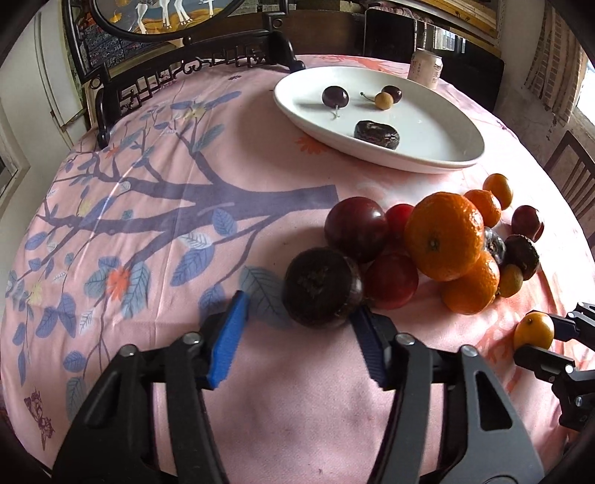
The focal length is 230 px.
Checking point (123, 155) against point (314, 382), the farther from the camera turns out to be point (123, 155).
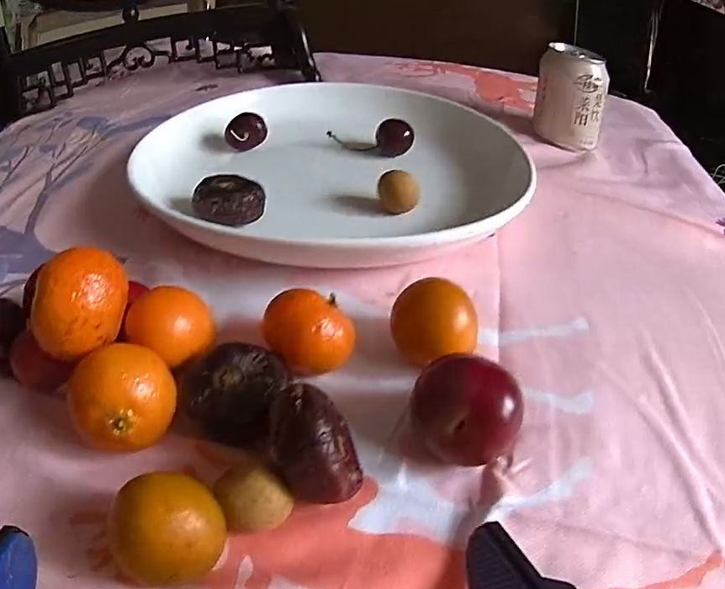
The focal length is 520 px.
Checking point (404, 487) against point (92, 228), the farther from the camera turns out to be point (92, 228).
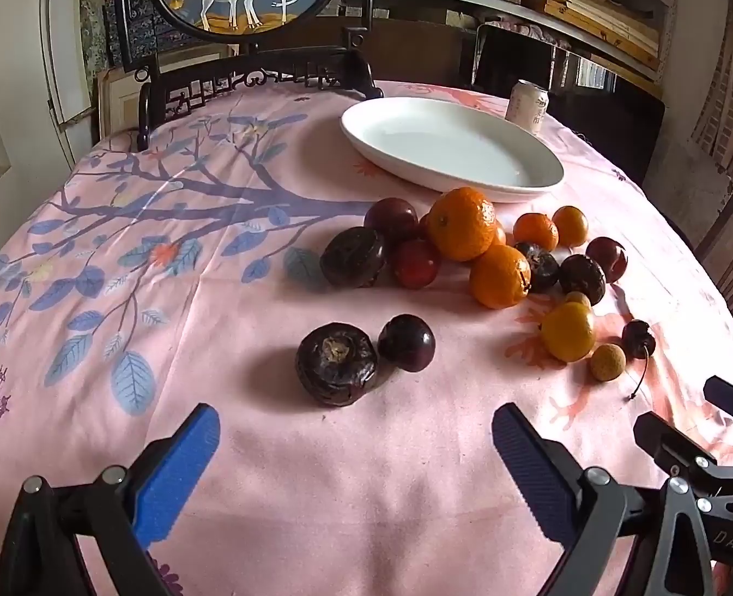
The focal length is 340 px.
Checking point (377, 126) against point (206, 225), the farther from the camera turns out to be point (377, 126).
